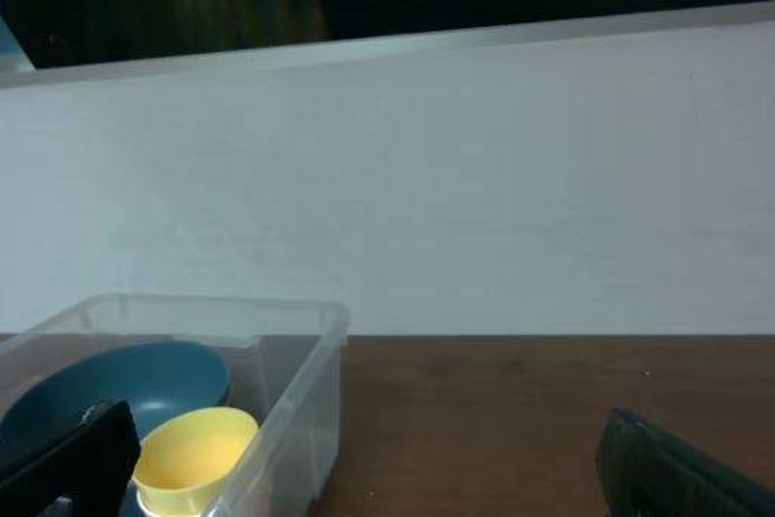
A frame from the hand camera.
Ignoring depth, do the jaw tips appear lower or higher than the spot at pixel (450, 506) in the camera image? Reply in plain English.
The jaw tips are higher in the camera image.
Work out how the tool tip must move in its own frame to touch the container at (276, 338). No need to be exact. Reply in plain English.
The fingertips will meet the container at (276, 338) after a gripper-frame move of 0.08 m left, 0.17 m down and 0.30 m forward.
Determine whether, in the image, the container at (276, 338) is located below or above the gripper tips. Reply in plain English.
The container at (276, 338) appears above the gripper tips in the image.
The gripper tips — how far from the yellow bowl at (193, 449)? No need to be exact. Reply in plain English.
The fingertips are 0.25 m from the yellow bowl at (193, 449).
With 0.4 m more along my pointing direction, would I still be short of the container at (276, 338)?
No.
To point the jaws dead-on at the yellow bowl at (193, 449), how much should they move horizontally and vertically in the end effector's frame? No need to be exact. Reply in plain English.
Aligning the claw with the yellow bowl at (193, 449) in the gripper frame takes 0.11 m left and 0.16 m down.
